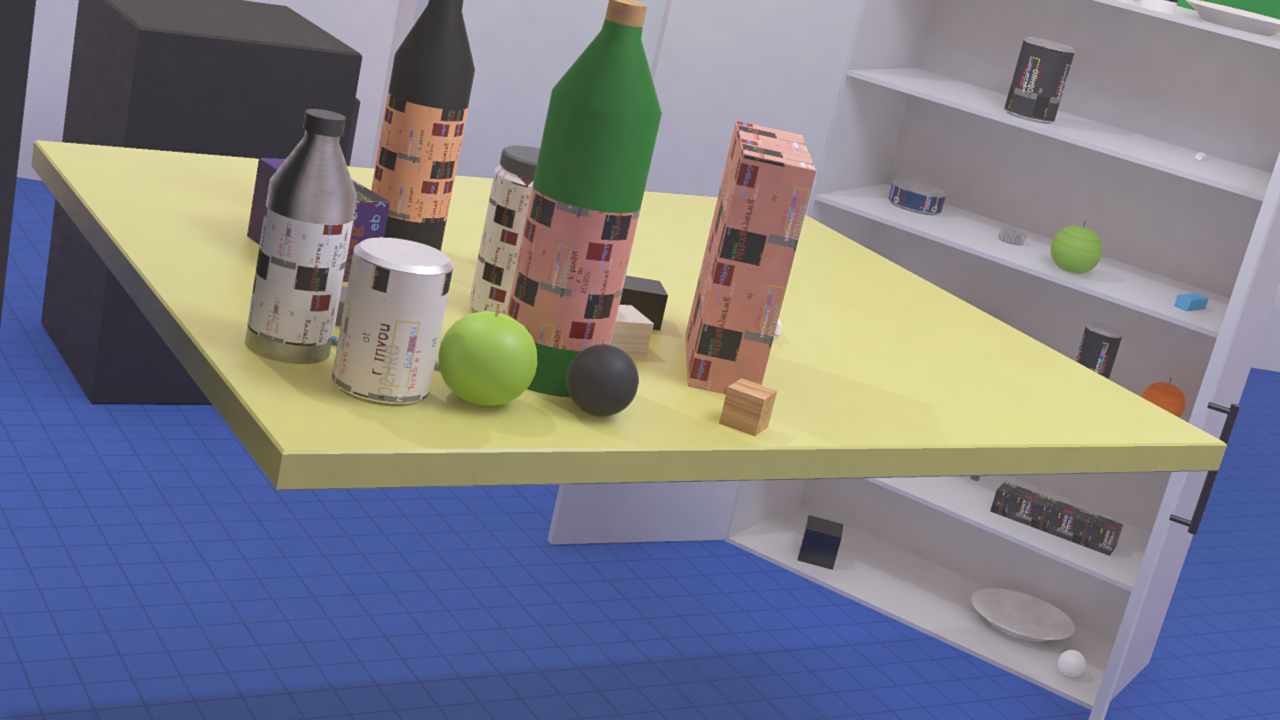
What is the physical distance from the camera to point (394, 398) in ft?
4.25

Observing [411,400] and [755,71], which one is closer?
[411,400]

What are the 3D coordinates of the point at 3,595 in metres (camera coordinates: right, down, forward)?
(-0.792, 0.293, 2.183)

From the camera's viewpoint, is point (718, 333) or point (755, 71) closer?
point (718, 333)

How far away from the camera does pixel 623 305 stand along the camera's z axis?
157.7 centimetres

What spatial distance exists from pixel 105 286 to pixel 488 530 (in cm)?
71.2

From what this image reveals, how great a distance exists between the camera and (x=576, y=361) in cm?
136.1

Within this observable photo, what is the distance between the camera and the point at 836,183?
270.4 centimetres

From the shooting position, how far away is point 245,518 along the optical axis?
2534 mm

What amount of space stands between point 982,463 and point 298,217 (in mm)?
627

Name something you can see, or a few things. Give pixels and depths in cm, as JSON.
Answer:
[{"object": "can", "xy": [392, 321], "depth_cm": 127.5}, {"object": "bottle", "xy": [303, 248], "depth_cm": 131.2}]

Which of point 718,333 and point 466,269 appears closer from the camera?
point 718,333

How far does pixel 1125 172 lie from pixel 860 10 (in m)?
0.48

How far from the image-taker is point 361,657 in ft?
7.32

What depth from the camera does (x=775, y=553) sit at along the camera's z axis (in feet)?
9.23

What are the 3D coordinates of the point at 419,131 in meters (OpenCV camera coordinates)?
(-0.204, -0.212, 1.625)

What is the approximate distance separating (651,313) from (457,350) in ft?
1.14

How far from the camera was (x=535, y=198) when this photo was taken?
4.511 ft
